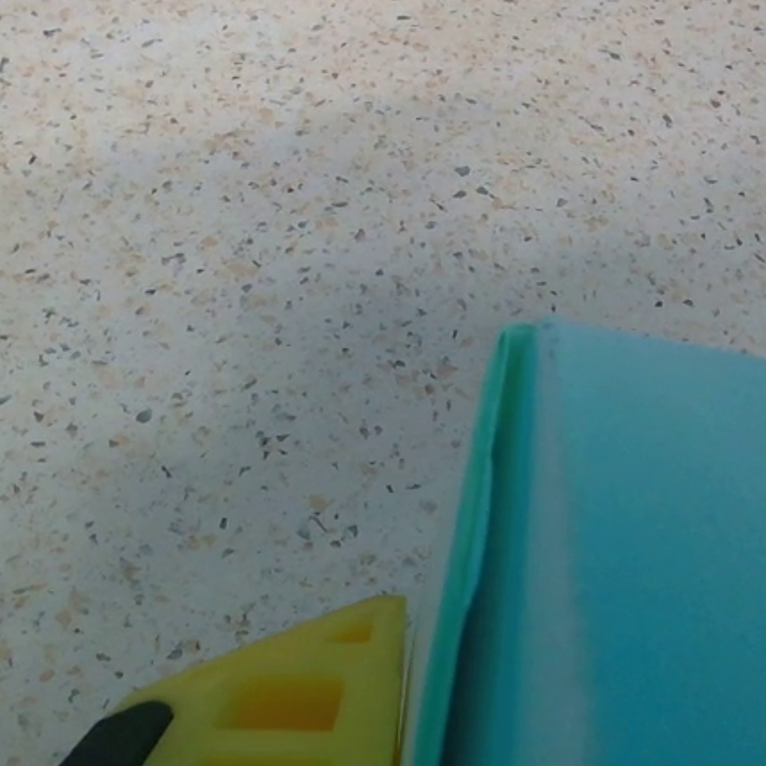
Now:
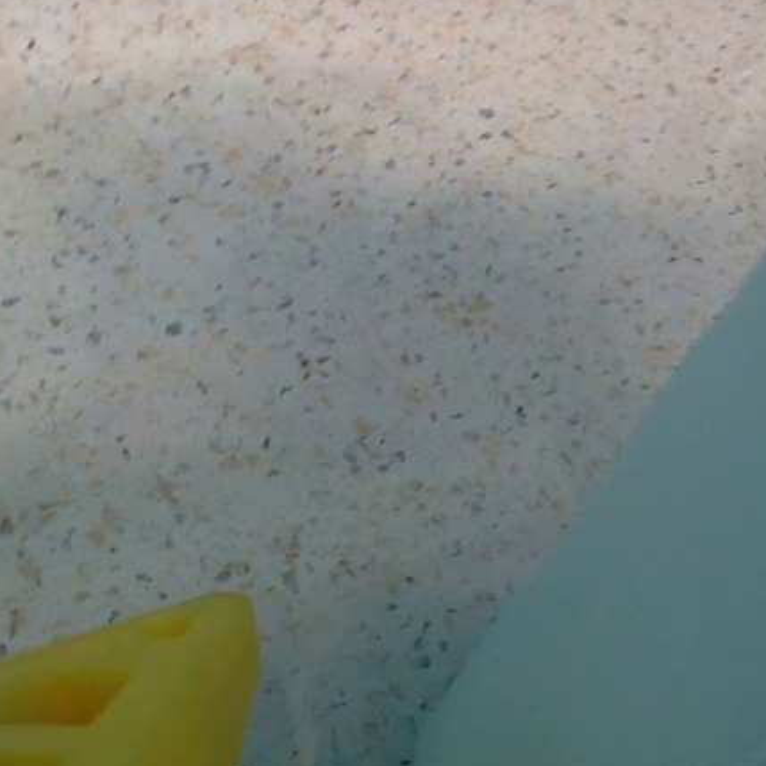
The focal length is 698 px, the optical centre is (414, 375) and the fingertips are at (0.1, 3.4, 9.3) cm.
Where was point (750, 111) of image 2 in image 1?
[758, 133]
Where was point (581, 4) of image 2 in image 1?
[571, 43]
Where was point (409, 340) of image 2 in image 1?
[369, 411]
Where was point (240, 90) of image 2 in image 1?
[217, 178]
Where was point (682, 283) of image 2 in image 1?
[669, 328]
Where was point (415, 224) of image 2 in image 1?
[381, 293]
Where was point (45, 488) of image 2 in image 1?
[21, 574]
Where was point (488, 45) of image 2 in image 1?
[467, 100]
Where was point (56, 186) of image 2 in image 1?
[46, 289]
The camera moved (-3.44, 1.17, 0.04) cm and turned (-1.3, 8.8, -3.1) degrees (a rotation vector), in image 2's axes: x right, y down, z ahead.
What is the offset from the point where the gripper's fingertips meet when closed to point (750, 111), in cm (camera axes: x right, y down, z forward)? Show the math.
Same point in image 1: (758, 133)
Lens distortion: small
With the camera's turn undone = (758, 133) rotated by (1.3, -8.8, 3.1) degrees = (647, 146)
Disparity in x = 647 - 750 = -103 px
Pixels from centre = 647 - 414 = 233 px
Depth = (focal length * move right - pixels from centre * move ahead) / disparity = (698 * (-3.44) - 233 * 0.04) / (-103) = (-2401.12 - 9.32) / (-103) = -2410.44 / (-103) = 23.4 cm
Right of the camera ≈ 11.4 cm
Down from the camera ≈ -9.0 cm
From the fingertips = (right, down, depth) - fingertips = (11.4, -9.0, 23.4) - (0.1, 3.4, 9.3) = (11.3, -12.4, 14.1) cm
Would the fingertips close on that exact spot? no
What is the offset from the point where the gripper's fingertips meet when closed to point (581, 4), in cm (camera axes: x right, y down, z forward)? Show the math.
Same point in image 1: (571, 43)
Lens distortion: small
With the camera's turn undone = (571, 43) rotated by (1.3, -8.8, 3.1) degrees = (480, 38)
Disparity in x = 480 - 581 = -101 px
Pixels from centre = 480 - 414 = 66 px
Depth = (focal length * move right - pixels from centre * move ahead) / disparity = (698 * (-3.44) - 66 * 0.04) / (-101) = (-2401.12 - 2.64) / (-101) = -2403.76 / (-101) = 23.8 cm
Right of the camera ≈ 5.8 cm
Down from the camera ≈ -12.8 cm
From the fingertips = (right, down, depth) - fingertips = (5.8, -12.8, 23.8) - (0.1, 3.4, 9.3) = (5.7, -16.2, 14.5) cm
Would the fingertips close on that exact spot? no
